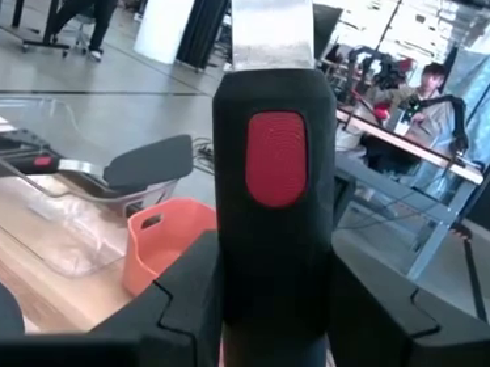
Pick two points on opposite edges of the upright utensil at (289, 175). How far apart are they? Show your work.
True size ≈ 2.4 cm
Edges: (215, 175), (333, 175)
Size in pixels = 333 − 215 = 118 px
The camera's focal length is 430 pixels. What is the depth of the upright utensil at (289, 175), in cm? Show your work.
Depth = focal length × true size ÷ size in pixels = 430 × 2.4 ÷ 118 = 8.7 cm
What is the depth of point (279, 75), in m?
0.09
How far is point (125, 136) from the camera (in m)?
3.37
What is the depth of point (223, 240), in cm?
9.2
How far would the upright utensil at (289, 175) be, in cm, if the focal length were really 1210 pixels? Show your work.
Depth = focal length × true size ÷ size in pixels = 1210 × 2.4 ÷ 118 = 24.6 cm
